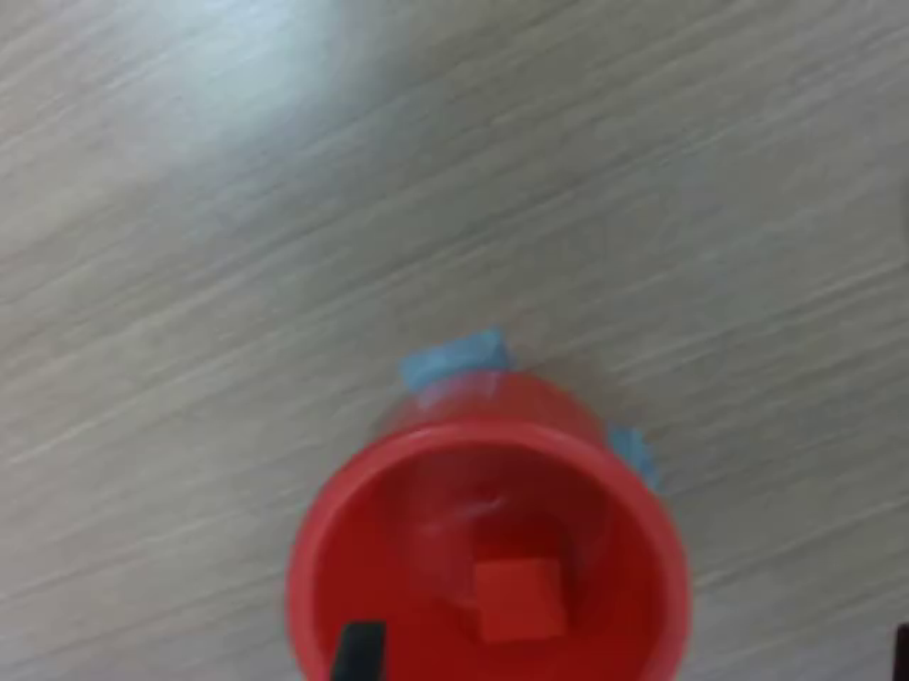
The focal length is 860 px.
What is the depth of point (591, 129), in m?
0.250
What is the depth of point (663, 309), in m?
0.261
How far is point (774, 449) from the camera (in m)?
0.269
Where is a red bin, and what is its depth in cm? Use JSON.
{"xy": [425, 484], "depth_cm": 27.0}
